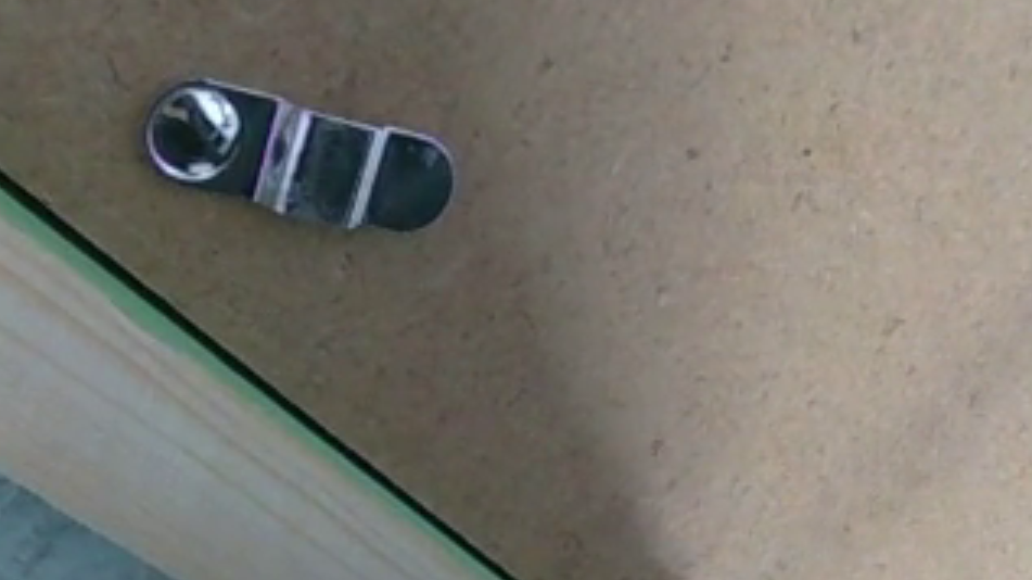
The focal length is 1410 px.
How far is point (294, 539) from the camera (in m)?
0.126
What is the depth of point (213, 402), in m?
0.114
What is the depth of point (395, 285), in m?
0.121
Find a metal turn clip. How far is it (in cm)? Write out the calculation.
Position in the image: (301, 154)
Edges: (143, 123), (450, 200)
Apparent size = sqrt((450 - 143)**2 + (200 - 123)**2) = 317 px
Real size ~ 2.5 cm
Distance = focal length * real size / apparent size = 1410 * 2.5 / 317 = 11.1 cm
